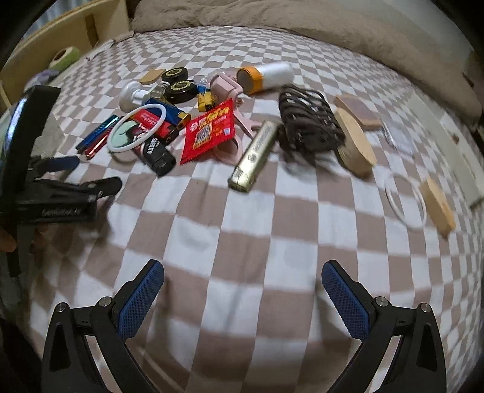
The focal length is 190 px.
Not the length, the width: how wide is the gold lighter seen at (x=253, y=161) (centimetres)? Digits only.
2.1
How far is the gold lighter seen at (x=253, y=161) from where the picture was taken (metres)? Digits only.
0.164
